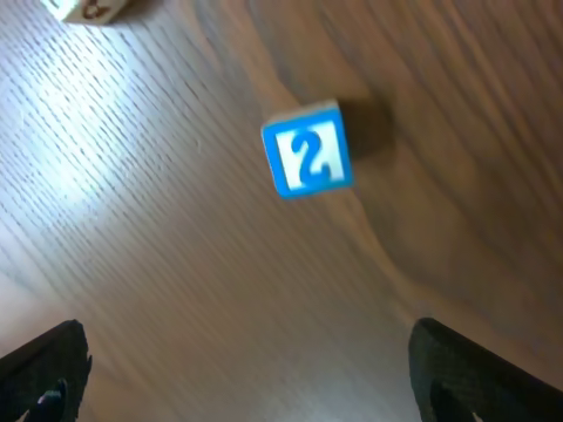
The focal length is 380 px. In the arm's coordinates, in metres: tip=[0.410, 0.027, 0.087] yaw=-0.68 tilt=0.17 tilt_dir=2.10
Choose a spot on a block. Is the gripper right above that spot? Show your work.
Block: at (305, 134)
Where the gripper would land: (276, 207)
Error right in the picture ≈ 0.012 m
Error up in the picture ≈ 0.042 m
Picture right, in the arm's axes = (cos(yaw), sin(yaw)) = (cos(-0.68), sin(-0.68)) = (0.778, -0.629)
Picture up, in the arm's axes = (-sin(yaw), cos(yaw)) = (0.629, 0.778)
Move = error right × picture right + error up × picture up = 0.012 × (0.778, -0.629) + 0.042 × (0.629, 0.778) = (0.036, 0.025) m
Target = tip + move = (0.410, 0.027) + (0.036, 0.025) = (0.446, 0.052) m
Length of the move = √(0.036² + 0.025²) = 0.044 m
Lined up (within 0.02 m)? 0.044 ≥ 0.02, so no
